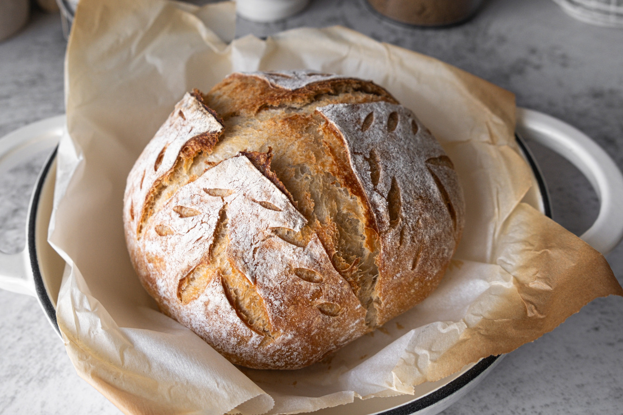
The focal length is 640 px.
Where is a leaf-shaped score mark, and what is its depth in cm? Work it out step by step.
Pixel: (246, 301)
Opposite edges: (227, 270), (268, 335)
Apparent size = √((268 - 227)² + (335 - 270)²) = 77 px
Real size ≈ 4.5 cm
Depth = focal length × real size / apparent size = 640 × 4.5 / 77 = 37.4 cm
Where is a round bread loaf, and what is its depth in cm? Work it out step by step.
Pixel: (289, 215)
Opposite edges: (127, 236), (460, 191)
Apparent size = √((460 - 127)² + (236 - 191)²) = 336 px
Real size ≈ 20.2 cm
Depth = focal length × real size / apparent size = 640 × 20.2 / 336 = 38.5 cm
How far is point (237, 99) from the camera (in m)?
0.427
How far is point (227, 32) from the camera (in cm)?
53.1
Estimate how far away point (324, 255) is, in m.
0.365
